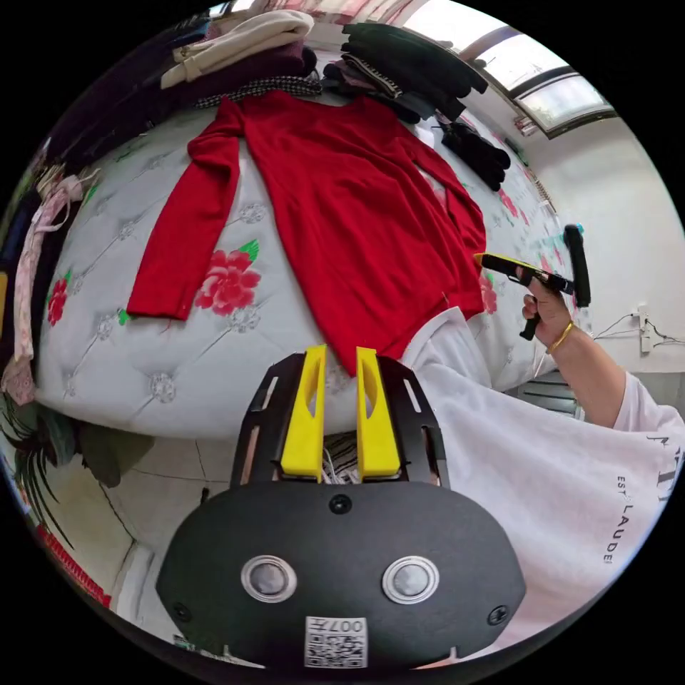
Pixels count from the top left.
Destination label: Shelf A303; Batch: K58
**Question:** How far does pixel (180, 387) lie from the point of view of this shot (centimetres)?
**Answer:** 15.6 centimeters

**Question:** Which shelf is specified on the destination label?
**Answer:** The specified shelf is A303.

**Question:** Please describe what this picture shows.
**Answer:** A red long-sleeved top lies spread on a floral mattress with stacks of folded clothing behind it, while a person in a white shirt holds a black and yellow tool and a similar gripper fills the foreground.

**Question:** Tell me if pixel (381, 389) is farther away than the red long-sleeved garment at (342, 214).
**Answer:** nope

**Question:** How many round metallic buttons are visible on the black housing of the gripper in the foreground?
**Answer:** Two buttons

**Question:** Compare the quilted floral mattress at (214, 357) with pixel (427, 414): which one is closer to the camera?
**Answer:** pixel (427, 414)

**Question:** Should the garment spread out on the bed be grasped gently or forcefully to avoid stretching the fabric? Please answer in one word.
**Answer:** Gently

